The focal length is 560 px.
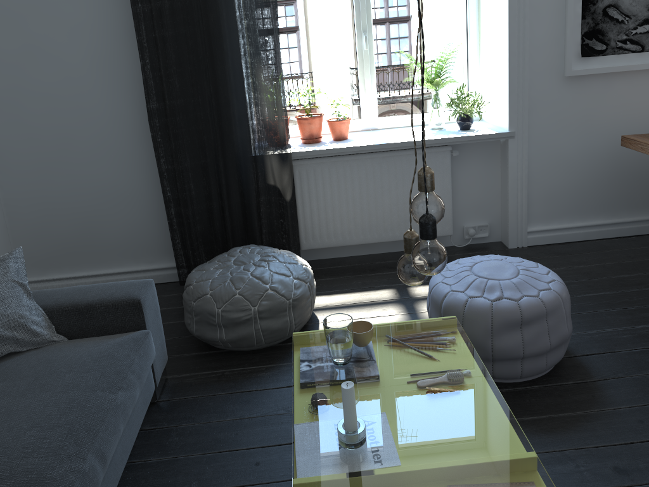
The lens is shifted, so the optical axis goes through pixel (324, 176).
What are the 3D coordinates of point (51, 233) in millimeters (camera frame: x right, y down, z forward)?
(-1690, 350, 3449)

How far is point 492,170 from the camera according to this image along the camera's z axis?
11.9ft

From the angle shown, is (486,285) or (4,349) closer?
(4,349)

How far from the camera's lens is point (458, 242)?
12.3 ft

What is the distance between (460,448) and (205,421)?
8.49m

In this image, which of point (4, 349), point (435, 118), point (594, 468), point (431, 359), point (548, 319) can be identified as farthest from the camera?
point (431, 359)

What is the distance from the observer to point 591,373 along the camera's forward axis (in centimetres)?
229

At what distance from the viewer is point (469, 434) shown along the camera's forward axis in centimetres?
937

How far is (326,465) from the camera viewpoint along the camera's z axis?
34.0ft

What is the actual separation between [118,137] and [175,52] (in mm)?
657

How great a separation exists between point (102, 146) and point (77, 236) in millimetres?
607

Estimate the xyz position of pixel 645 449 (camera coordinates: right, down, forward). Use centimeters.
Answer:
(108, 92, 188)

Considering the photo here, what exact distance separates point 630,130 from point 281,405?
2.71 m

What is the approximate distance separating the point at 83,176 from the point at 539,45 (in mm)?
2854

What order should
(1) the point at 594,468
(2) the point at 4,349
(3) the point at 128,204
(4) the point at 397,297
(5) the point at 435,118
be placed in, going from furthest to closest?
(5) the point at 435,118, (3) the point at 128,204, (4) the point at 397,297, (2) the point at 4,349, (1) the point at 594,468

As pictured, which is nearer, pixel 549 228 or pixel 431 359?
pixel 549 228

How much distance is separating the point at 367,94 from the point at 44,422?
2754 millimetres

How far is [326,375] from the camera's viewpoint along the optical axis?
36.1 ft

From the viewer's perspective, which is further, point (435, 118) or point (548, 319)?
point (435, 118)

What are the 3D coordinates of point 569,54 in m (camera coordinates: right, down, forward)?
(1.46, -0.73, 3.32)

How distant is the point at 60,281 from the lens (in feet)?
11.5

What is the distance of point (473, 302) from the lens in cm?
225

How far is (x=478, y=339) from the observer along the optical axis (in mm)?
2212
